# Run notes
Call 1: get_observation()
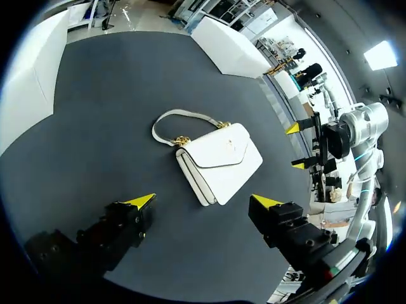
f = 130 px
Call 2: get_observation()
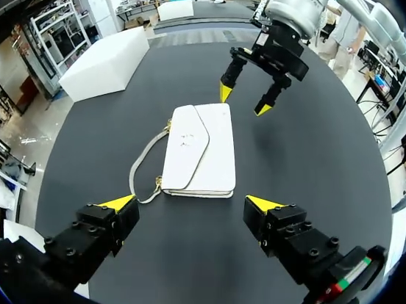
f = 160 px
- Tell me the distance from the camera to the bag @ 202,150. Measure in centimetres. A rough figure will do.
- 30 cm
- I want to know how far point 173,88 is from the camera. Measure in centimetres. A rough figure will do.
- 48 cm
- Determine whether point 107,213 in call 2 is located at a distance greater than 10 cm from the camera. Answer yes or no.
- No
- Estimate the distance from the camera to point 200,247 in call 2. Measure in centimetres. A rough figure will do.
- 26 cm
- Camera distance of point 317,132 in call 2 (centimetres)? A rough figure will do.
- 37 cm
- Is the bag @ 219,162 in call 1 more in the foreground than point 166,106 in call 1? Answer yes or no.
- Yes
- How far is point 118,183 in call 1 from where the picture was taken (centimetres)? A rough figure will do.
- 20 cm
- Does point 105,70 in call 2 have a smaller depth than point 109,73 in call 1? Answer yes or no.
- No
